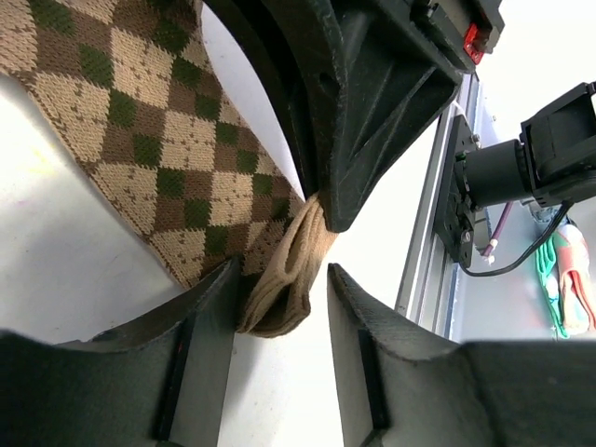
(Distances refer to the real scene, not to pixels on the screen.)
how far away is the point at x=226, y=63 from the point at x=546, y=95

60.6cm

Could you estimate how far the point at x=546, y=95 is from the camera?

58.1cm

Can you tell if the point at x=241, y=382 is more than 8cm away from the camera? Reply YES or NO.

YES

